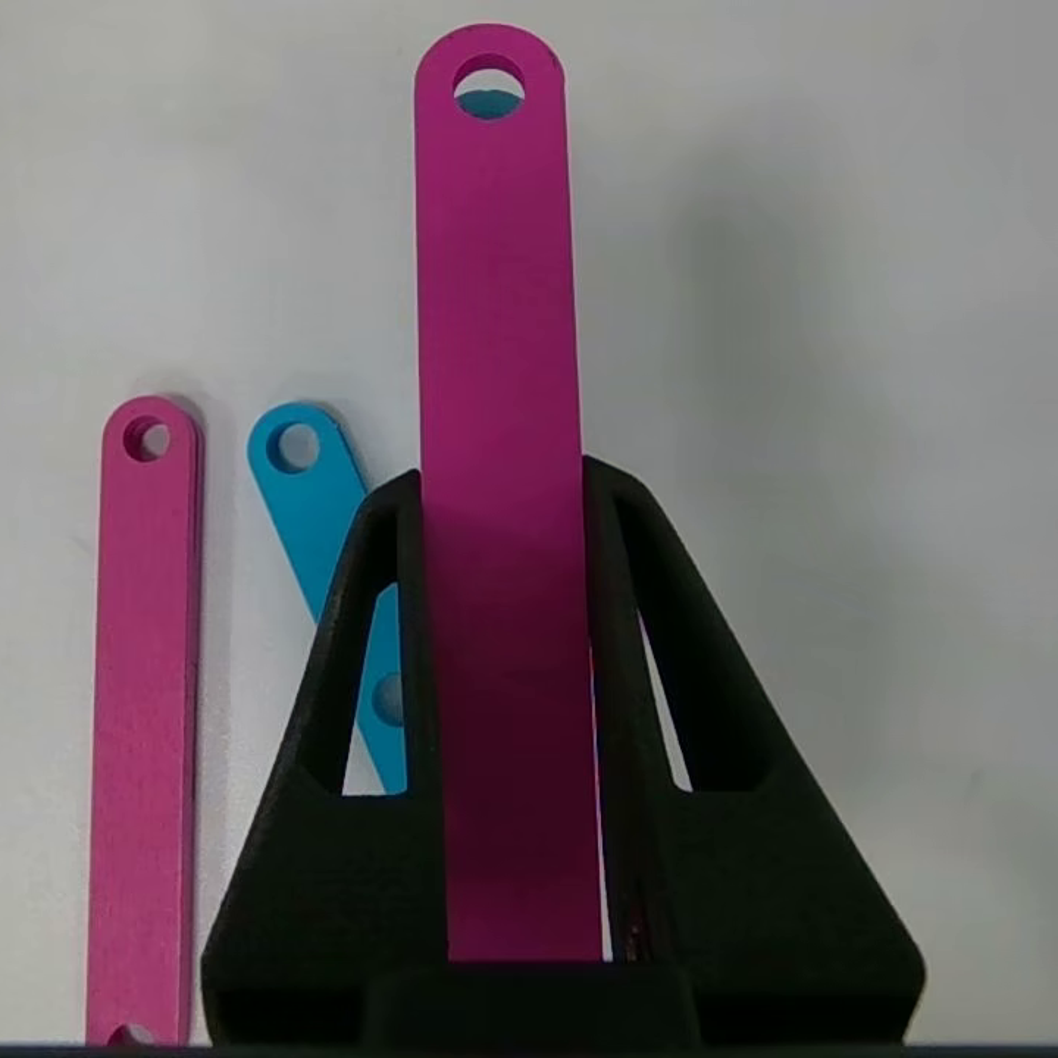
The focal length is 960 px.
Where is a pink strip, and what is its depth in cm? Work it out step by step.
Pixel: (500, 401)
Opposite edges: (423, 497), (581, 490)
Size in pixels = sqrt((581 - 423)^2 + (497 - 490)^2) = 158 px
Real size: about 2.0 cm
Distance from the camera = focal length * real size / size in pixels = 960 * 2.0 / 158 = 12.2 cm
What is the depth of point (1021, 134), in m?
0.176
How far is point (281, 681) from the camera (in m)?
0.180
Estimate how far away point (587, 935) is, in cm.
11.5
